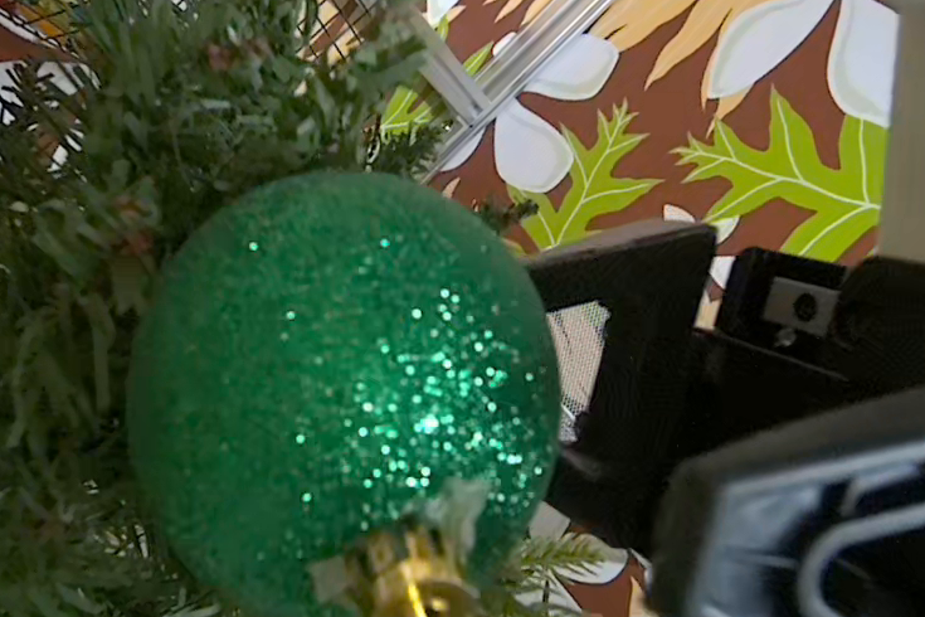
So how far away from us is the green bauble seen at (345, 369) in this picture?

Roughly 98 mm.

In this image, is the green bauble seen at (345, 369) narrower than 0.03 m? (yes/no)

No.

